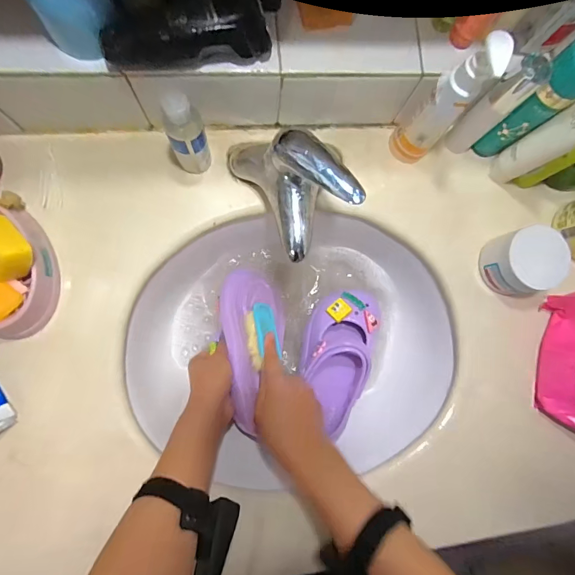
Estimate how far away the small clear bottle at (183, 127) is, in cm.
39.2
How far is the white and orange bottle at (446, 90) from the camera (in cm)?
39.8
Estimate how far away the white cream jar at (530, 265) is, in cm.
46.3
